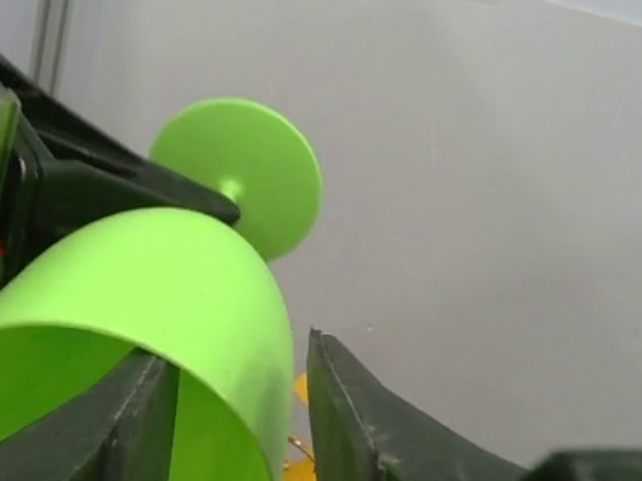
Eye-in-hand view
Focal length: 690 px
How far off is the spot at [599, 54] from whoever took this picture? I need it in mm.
I'd estimate 610 millimeters.

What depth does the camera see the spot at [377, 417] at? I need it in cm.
I'd estimate 9.5 centimeters.

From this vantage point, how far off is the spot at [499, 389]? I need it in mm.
Its depth is about 685 millimeters.

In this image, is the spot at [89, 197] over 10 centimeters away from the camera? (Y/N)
Y

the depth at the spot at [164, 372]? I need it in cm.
The camera is 12.5 centimeters from the spot at [164, 372].

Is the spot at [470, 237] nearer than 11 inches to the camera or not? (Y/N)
N

